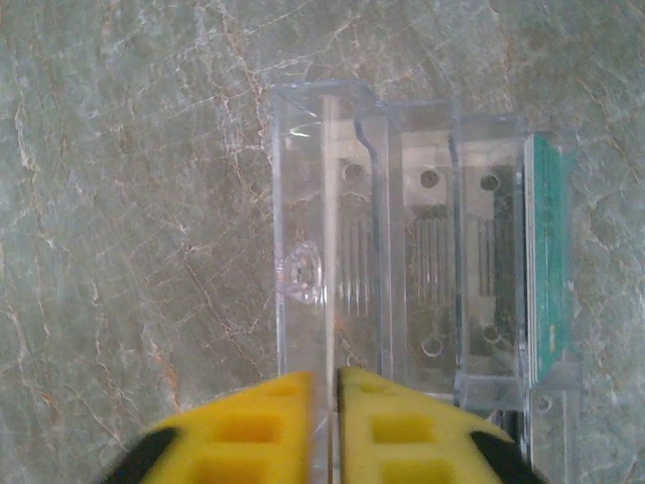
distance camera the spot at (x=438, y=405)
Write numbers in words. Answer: three inches
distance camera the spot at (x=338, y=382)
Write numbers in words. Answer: three inches
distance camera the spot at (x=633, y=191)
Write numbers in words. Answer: seven inches
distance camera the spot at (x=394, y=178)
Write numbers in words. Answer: seven inches
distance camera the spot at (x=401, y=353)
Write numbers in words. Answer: seven inches
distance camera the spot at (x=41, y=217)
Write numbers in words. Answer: nine inches
